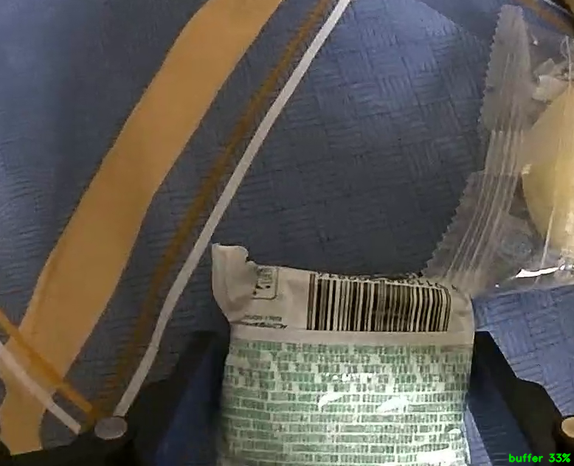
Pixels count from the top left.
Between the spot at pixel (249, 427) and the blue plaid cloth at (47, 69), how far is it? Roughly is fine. 6 inches.
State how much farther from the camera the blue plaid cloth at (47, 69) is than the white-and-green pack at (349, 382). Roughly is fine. 2 inches.
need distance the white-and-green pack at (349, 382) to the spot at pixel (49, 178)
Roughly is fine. 5 inches.
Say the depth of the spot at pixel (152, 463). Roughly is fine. 3 inches.
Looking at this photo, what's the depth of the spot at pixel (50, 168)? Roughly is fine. 6 inches.
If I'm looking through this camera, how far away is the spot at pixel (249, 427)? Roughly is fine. 4 inches.
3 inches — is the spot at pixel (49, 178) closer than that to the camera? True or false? False.
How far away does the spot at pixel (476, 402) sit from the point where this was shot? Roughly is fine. 4 inches.
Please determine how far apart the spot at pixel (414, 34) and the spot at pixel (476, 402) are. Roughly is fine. 4 inches.
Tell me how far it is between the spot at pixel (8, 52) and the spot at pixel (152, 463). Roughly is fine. 7 inches.
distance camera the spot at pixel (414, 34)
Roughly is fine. 5 inches.
